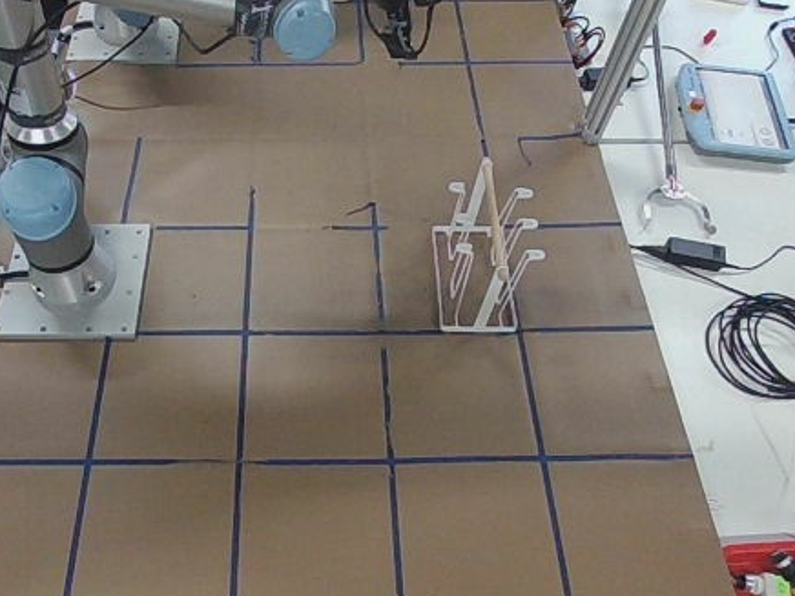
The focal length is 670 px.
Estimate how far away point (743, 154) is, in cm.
145.4
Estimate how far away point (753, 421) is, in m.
1.171
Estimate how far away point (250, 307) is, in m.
1.205
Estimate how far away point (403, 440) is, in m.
1.078
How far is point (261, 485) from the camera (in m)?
1.043
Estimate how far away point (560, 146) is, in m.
1.397
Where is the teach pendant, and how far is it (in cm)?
(733, 112), 151.9 cm
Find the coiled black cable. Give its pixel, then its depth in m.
(770, 345), 1.235 m
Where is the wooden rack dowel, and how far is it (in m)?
(500, 272), 1.031 m
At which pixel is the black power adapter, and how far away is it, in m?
(702, 254), 1.332 m
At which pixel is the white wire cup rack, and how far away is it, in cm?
(476, 277), 122.3 cm
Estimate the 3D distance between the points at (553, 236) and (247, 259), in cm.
58.2
